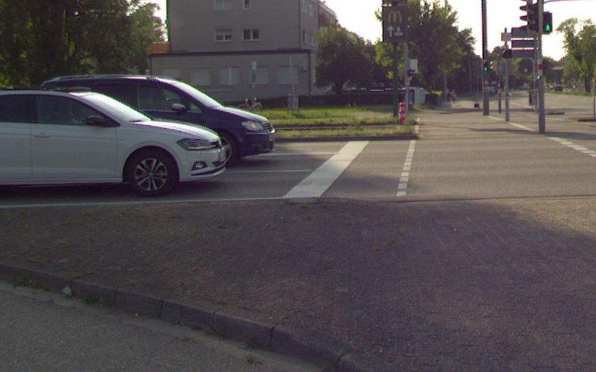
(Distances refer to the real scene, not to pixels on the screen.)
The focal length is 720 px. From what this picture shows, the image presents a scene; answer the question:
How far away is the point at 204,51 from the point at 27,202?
2538 inches

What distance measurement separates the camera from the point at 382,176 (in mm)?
11667

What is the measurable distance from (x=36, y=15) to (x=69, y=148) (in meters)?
41.4

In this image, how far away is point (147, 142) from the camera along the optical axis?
32.6ft

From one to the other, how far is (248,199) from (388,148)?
7.30 meters

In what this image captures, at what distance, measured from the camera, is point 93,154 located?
10.0 metres

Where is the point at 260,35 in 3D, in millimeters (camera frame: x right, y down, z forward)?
(-3636, -14455, 71888)

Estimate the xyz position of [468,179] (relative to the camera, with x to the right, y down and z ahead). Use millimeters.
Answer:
(2585, -84, 10809)

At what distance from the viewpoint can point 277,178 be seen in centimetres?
1182

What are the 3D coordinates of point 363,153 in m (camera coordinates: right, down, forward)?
(1.41, -0.66, 15.44)

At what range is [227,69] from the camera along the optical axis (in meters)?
71.7

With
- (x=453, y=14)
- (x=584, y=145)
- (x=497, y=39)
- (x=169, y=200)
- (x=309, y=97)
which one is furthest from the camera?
(x=309, y=97)

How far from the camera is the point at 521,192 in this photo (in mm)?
9334

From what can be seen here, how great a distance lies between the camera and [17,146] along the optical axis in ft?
33.0

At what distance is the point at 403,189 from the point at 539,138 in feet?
29.6

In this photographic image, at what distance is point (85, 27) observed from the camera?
1872 inches

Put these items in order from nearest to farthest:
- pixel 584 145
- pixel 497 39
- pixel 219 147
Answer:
pixel 219 147 < pixel 584 145 < pixel 497 39

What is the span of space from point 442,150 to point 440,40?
45.5 metres

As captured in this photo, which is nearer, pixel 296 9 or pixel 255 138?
pixel 255 138

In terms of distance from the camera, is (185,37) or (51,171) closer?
(51,171)

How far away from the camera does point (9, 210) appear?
966 cm

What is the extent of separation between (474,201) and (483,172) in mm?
2943

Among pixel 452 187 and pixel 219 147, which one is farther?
pixel 219 147
